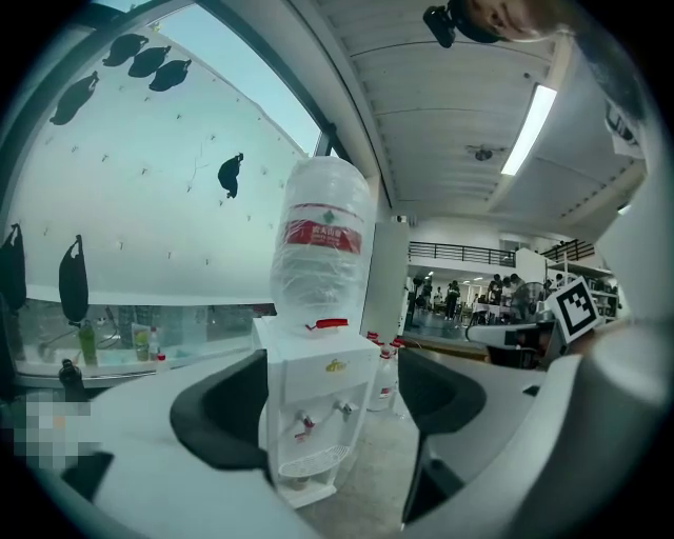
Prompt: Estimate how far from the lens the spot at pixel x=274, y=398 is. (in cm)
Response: 24.2 centimetres

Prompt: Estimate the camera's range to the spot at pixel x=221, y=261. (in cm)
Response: 73.1 centimetres

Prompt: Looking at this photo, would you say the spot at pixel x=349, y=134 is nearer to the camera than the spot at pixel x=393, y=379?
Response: No

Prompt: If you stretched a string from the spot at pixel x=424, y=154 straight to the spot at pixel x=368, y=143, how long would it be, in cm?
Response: 87.7 centimetres

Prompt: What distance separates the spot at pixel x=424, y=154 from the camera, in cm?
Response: 173.4 centimetres

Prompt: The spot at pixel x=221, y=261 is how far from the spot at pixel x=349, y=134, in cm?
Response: 180.2 centimetres

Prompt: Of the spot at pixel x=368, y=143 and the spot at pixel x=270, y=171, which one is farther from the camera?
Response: The spot at pixel x=368, y=143

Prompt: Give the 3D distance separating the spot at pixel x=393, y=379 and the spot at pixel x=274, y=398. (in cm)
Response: 116.4 centimetres

